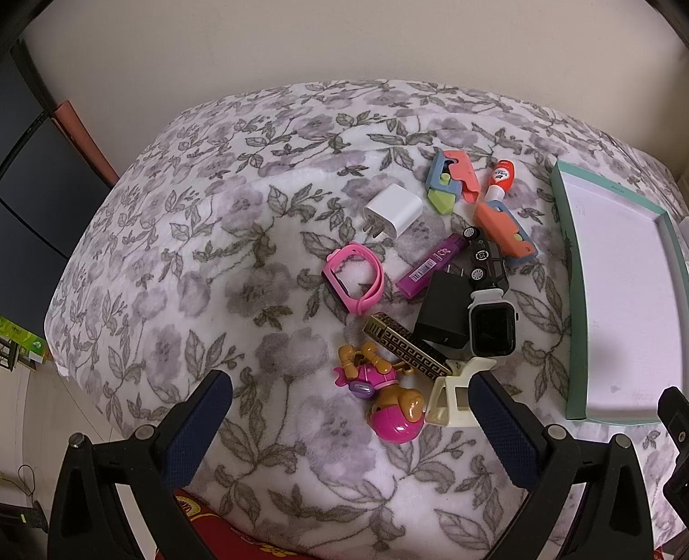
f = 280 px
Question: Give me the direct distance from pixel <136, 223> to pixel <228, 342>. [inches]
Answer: 12.7

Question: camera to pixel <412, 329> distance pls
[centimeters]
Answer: 22.3

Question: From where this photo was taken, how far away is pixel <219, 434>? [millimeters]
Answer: 204

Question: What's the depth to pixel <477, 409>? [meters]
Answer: 0.093

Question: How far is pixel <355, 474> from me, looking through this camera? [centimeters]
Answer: 17.5

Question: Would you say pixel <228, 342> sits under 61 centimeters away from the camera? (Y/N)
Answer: Y

